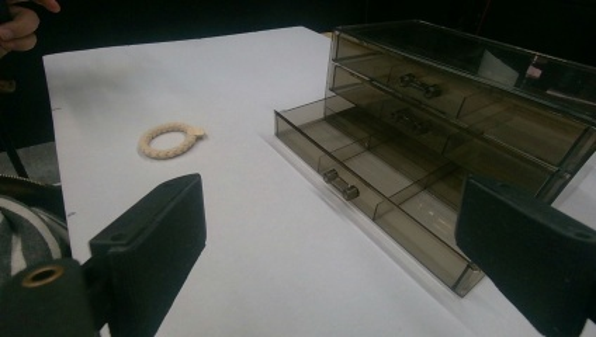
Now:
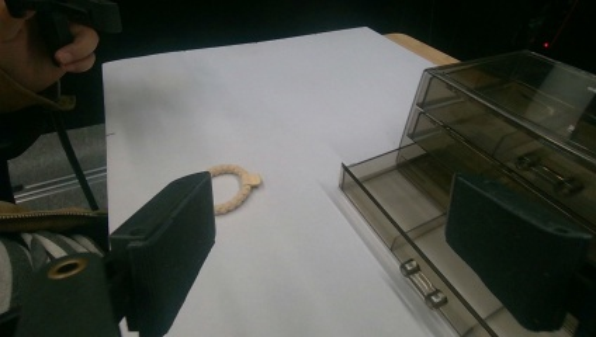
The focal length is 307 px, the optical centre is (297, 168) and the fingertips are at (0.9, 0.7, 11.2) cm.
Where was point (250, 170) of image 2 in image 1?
[194, 126]
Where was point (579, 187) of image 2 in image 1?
[439, 90]
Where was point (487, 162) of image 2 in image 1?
[386, 92]
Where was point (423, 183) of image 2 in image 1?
[347, 128]
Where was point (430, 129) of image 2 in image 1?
[350, 84]
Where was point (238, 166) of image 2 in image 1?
[183, 123]
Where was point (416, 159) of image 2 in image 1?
[343, 112]
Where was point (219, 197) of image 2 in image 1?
[167, 144]
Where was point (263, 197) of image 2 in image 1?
[207, 145]
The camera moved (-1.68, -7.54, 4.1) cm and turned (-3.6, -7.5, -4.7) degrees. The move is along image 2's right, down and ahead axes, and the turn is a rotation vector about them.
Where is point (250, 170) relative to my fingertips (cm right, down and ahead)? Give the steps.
Match in image 1: (194, 126)
Lens distortion: small
With the camera's turn undone = (194, 126) rotated by (3.6, 7.5, 4.7) degrees = (241, 101)
Parallax in y = 101 − 170 = -69 px
Pixels from centre = 101 − 168 = -67 px
Depth = (focal length × move down − pixels from centre × move ahead) ÷ parallax = (307 × (-7.54) − (-67) × 4.1) ÷ (-69) = (-2314.78 − (-274.7)) ÷ (-69) = -2040.08 ÷ (-69) = 29.6 cm
Right of the camera = (x − centre x) × depth ÷ focal length = (250 − 297) × 29.6 ÷ 307 = -4.5 cm
Down from the camera = (y − centre y) × depth ÷ focal length = (170 − 168) × 29.6 ÷ 307 = 0.2 cm
Offset = (right, down, depth) − fingertips = (-4.5, 0.2, 29.6) − (0.9, 0.7, 11.2) = (-5.4, -0.5, 18.4) cm
Between the fingers? no
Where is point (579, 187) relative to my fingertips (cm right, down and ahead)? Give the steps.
Match in image 1: (439, 90)
Lens distortion: small
With the camera's turn undone = (439, 90) rotated by (3.6, 7.5, 4.7) degrees = (502, 77)
Parallax in y = 77 − 187 = -110 px
Pixels from centre = 77 − 168 = -91 px
Depth = (focal length × move down − pixels from centre × move ahead) ÷ parallax = (307 × (-7.54) − (-91) × 4.1) ÷ (-110) = (-2314.78 − (-373.1)) ÷ (-110) = -1941.68 ÷ (-110) = 17.7 cm
Right of the camera ≈ 16.5 cm
Down from the camera ≈ 1.1 cm
Offset = (right, down, depth) − fingertips = (16.5, 1.1, 17.7) − (0.9, 0.7, 11.2) = (15.6, 0.4, 6.5) cm
Between the fingers? no
